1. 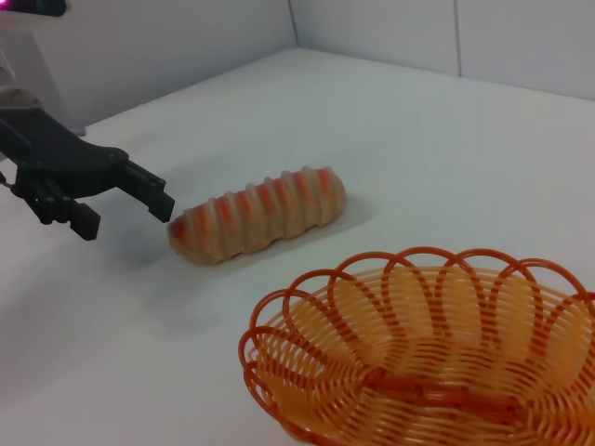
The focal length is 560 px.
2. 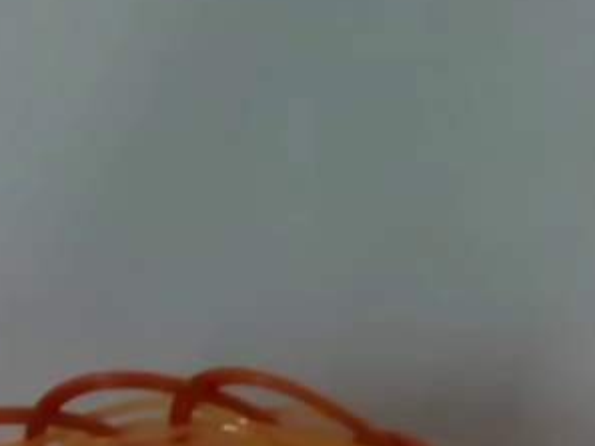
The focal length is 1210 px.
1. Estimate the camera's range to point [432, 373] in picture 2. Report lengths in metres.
0.257 metres.
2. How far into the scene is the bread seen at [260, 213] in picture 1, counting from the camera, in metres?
0.449 metres.
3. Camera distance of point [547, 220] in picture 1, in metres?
0.411 metres.
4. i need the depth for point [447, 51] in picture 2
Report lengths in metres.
0.281 metres.
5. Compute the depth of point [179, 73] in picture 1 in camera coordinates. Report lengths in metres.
0.949 metres.
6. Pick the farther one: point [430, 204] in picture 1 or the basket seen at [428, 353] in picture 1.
Point [430, 204] in picture 1.
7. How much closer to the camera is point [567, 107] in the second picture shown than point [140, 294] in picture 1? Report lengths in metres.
0.189 metres.
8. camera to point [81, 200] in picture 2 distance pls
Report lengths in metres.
0.306 metres.
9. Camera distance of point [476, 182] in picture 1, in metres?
0.479 metres.
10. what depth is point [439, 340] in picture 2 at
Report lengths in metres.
0.259 metres.
